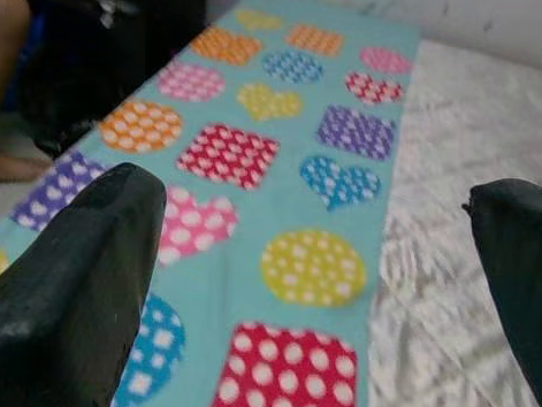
Figure out whether pixel (94,174) or pixel (186,82) is nearer the camera. pixel (94,174)
Tell me how far it is between pixel (256,69) and pixel (541,115). [cm] Number only. 61.4
Depth to pixel (541,115), please. [cm] Number only. 97.5
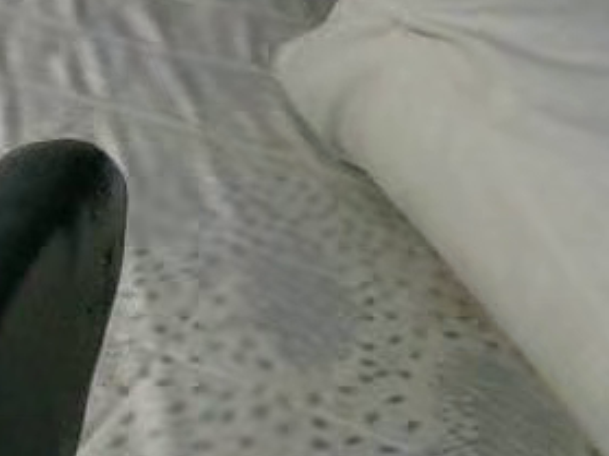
Tell me how far it is between pixel (531,127) and pixel (516,166). [cm] Number only. 2.2
Depth to pixel (393,175), please. [cm] Number only. 53.4
